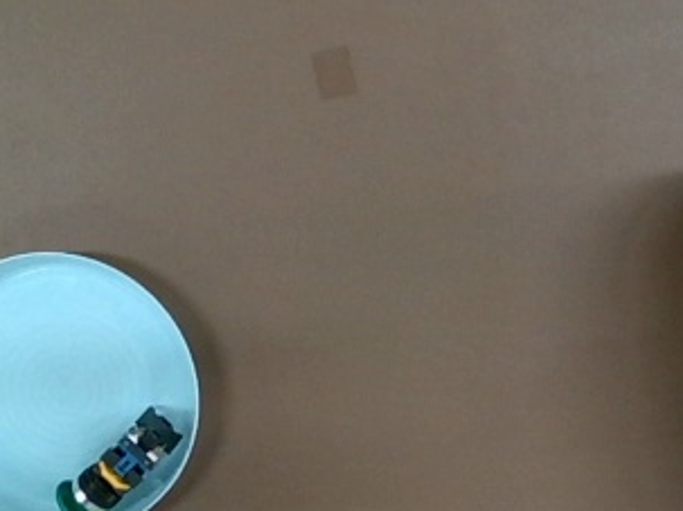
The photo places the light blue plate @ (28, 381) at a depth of 57.7 cm.
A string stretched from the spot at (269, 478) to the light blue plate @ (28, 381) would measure 16.9 cm.
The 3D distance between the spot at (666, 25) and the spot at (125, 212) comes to 35.3 cm.
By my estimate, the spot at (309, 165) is 54.7 cm from the camera.
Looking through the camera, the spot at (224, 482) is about 57.0 cm away.
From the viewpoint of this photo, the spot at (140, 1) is 55.2 cm away.
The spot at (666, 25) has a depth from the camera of 51.6 cm.
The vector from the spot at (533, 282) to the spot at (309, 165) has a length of 15.6 cm.
